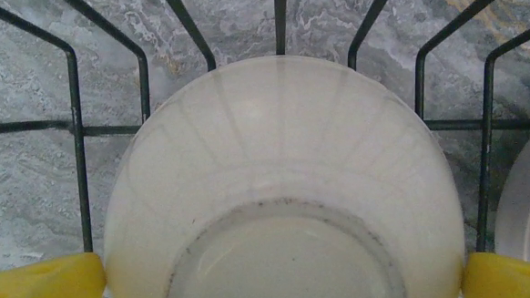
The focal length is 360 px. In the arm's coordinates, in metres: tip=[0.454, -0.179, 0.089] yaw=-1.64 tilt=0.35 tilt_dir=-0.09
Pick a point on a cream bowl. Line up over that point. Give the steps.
Cream bowl: pixel (282, 193)
Spot straight below the gripper: (282, 273)
Error right in the picture ≈ 0.000 m
Error up in the picture ≈ 0.026 m
Picture right, in the arm's axes = (cos(yaw), sin(yaw)) = (cos(-1.64), sin(-1.64)) = (-0.069, -0.998)
Picture up, in the arm's axes = (-sin(yaw), cos(yaw)) = (0.998, -0.069)
Move = error right · picture right + error up · picture up = 0.000 · (-0.069, -0.998) + 0.026 · (0.998, -0.069) = (0.026, -0.002) m
Target = tip + move = (0.454, -0.179) + (0.026, -0.002) = (0.480, -0.181) m
Length of the move = √(0.026² + (-0.002)²) = 0.026 m
Already lined up (within 0.02 m)? 0.026 ≥ 0.02, so no
